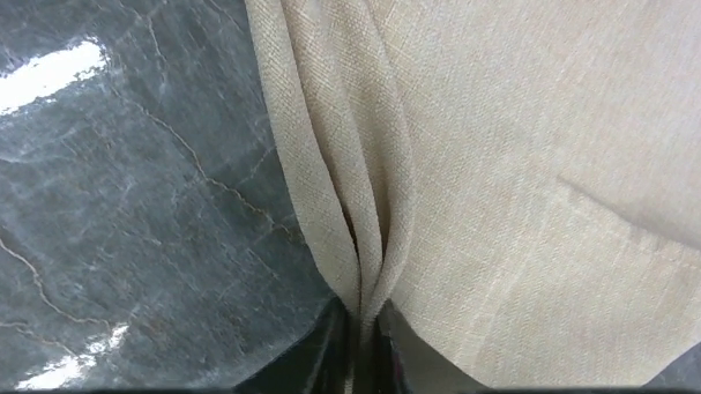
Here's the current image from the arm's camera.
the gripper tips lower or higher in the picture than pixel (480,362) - Higher.
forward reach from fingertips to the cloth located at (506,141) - 5.2 cm.
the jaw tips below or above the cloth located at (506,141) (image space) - Below.
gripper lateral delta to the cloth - Right 5.2 cm.
